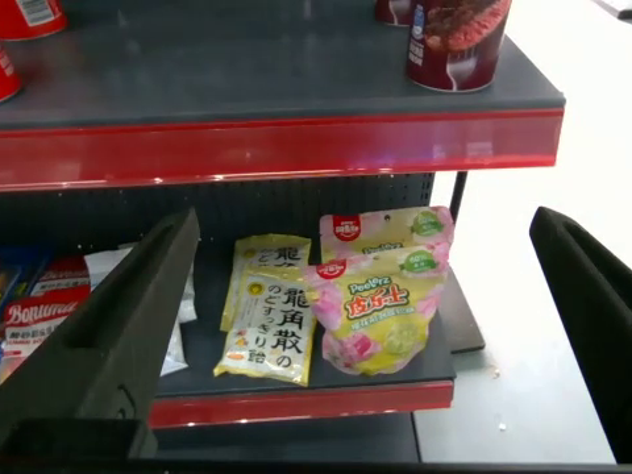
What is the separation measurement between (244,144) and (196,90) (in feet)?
0.211

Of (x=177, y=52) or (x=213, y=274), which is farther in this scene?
(x=213, y=274)

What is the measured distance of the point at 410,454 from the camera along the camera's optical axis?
3.127 feet

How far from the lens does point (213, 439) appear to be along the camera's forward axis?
99.0 centimetres

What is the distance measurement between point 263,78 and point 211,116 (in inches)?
2.57

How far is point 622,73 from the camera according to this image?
250.1 centimetres

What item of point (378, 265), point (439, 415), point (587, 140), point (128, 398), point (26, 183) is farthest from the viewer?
point (587, 140)

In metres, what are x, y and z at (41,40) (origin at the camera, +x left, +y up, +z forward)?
(0.257, 0.185, 0.413)

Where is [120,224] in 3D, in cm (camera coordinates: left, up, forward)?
(34.5, 2.2, 77.7)

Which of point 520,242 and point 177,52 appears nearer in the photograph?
point 177,52

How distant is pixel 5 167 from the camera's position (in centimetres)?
29.4

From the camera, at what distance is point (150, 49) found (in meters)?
0.387

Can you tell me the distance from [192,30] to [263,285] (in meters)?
0.400

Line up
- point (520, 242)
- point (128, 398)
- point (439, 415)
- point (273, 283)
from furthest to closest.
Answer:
point (520, 242) → point (439, 415) → point (273, 283) → point (128, 398)

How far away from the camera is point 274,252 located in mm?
757

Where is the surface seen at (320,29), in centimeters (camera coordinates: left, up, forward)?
(-0.4, 19.6, 41.1)

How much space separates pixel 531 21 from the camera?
302.1 cm

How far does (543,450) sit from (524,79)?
1076 millimetres

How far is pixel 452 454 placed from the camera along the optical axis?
105.8 cm

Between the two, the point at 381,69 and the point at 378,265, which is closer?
the point at 381,69

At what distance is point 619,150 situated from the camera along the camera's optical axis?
198.4 cm

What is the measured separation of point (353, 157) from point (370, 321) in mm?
312

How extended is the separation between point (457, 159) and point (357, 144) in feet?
0.238
